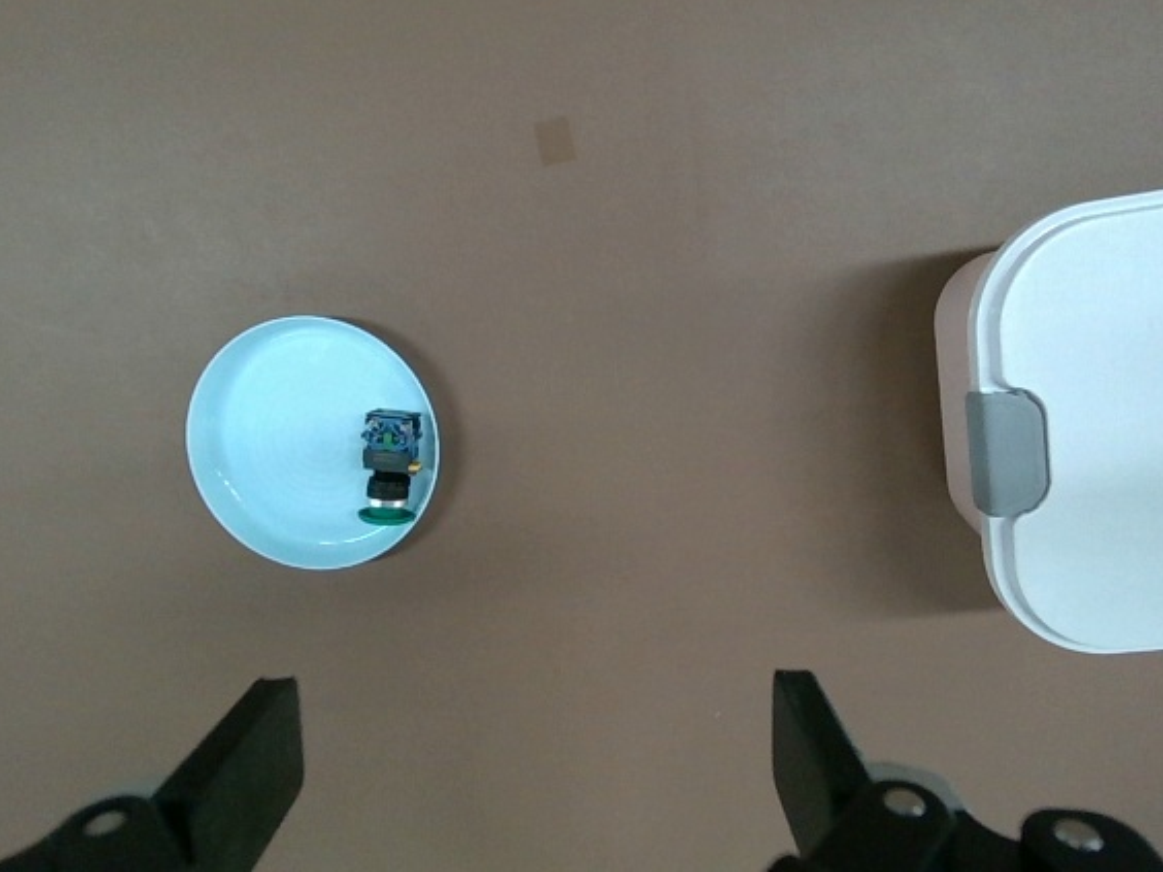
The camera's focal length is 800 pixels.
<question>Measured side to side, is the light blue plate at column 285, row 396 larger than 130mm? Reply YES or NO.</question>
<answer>YES</answer>
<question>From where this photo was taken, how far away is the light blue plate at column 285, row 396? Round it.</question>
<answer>58cm</answer>
